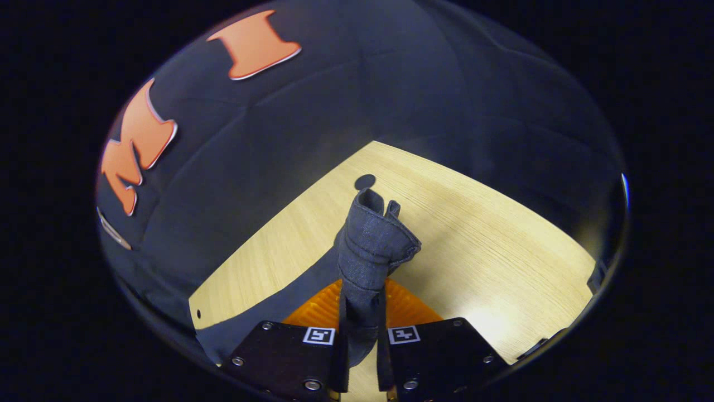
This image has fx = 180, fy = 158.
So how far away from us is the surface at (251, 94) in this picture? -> Roughly 9.6 inches from the viewpoint.
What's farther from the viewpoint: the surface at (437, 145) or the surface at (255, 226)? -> The surface at (437, 145) is more distant.
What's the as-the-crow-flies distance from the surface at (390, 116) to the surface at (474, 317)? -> It comes to 21.8 inches.
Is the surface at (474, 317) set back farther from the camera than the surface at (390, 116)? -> No.
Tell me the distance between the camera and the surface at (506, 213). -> Estimated at 8.6 inches.
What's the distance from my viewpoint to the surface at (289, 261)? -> The depth is 13.6 inches.
